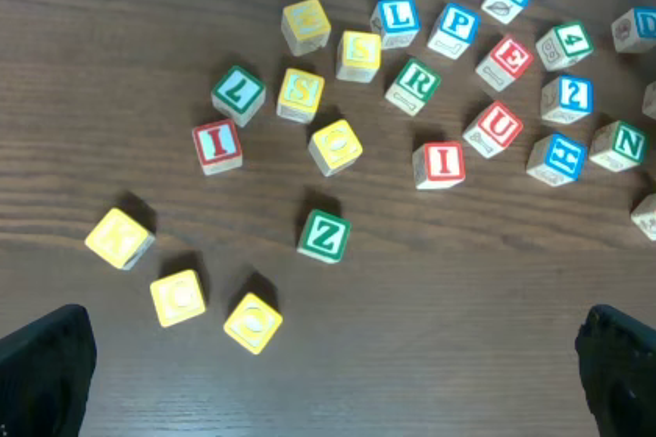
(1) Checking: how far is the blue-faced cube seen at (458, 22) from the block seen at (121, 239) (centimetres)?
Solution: 31.0 cm
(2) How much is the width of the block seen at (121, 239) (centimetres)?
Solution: 3.4 cm
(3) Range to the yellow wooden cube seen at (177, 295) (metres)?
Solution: 0.336 m
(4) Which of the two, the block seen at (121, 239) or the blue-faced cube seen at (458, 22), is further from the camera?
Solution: the blue-faced cube
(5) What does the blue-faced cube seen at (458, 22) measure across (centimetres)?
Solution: 3.4 cm
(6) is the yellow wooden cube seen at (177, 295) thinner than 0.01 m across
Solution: no
